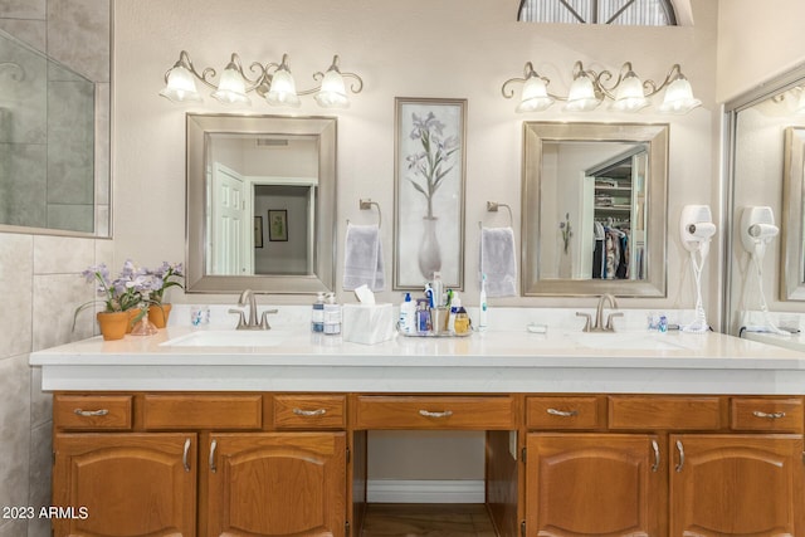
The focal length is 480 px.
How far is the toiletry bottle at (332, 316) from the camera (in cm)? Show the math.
Edge pixels: (332, 293), (332, 335)
Real span ≈ 16.5 cm
Span in the image = 335 - 293 = 42 px
Depth = focal length × real span / span in the image = 480 × 16.5 / 42 = 188.6 cm
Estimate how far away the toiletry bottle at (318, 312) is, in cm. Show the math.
Edge pixels: (319, 293), (316, 332)
Real span ≈ 16.4 cm
Span in the image = √((319 - 316)² + (332 - 293)²) = 39 px
Depth = focal length × real span / span in the image = 480 × 16.4 / 39 = 201.8 cm
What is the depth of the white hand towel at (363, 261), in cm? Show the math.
Edge pixels: (374, 224), (372, 290)
Real span ≈ 29.3 cm
Span in the image = √((374 - 372)² + (290 - 224)²) = 66 px
Depth = focal length × real span / span in the image = 480 × 29.3 / 66 = 213.1 cm
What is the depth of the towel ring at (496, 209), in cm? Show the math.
Edge pixels: (485, 203), (513, 219)
Real span ≈ 14.5 cm
Span in the image = √((513 - 485)² + (219 - 203)²) = 32 px
Depth = focal length × real span / span in the image = 480 × 14.5 / 32 = 217.5 cm
